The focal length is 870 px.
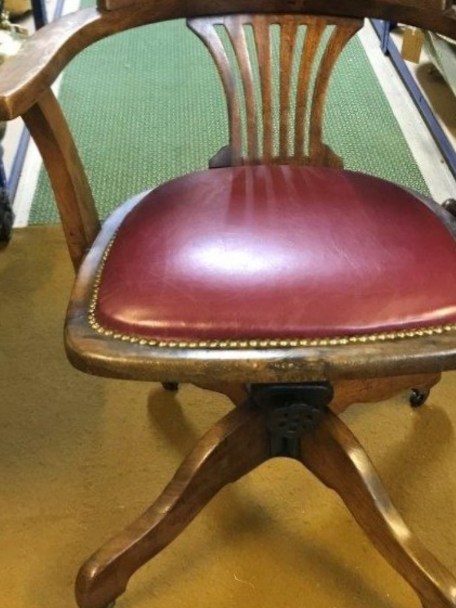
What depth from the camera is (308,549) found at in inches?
52.0

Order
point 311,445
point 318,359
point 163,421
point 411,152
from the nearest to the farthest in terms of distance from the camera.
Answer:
point 318,359 → point 311,445 → point 163,421 → point 411,152

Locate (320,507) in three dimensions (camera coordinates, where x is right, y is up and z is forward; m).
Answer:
(0.15, -0.32, 1.38)

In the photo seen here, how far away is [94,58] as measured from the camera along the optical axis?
2753mm

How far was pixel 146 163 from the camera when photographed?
2201mm

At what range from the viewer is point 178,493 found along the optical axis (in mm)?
1195

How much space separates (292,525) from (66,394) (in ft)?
1.60

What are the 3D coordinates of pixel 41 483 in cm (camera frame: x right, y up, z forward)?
(-30, -28, 144)

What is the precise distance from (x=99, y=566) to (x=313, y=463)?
316 millimetres

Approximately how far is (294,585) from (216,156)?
645 mm

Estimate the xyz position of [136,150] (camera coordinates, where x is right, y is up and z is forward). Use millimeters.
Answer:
(-236, 397, 2255)

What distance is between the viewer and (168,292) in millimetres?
977

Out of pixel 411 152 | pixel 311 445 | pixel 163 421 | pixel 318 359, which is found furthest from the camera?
pixel 411 152

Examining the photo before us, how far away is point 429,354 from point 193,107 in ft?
5.56

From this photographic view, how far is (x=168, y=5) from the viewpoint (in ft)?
3.98

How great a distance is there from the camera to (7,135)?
225 centimetres

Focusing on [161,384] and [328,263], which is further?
[161,384]

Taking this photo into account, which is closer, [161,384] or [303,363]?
[303,363]

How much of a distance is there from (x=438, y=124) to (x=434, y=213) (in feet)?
3.96

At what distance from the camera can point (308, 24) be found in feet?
4.14

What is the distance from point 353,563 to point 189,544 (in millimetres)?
246

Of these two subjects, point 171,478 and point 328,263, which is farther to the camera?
point 171,478

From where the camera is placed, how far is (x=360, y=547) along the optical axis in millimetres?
1321
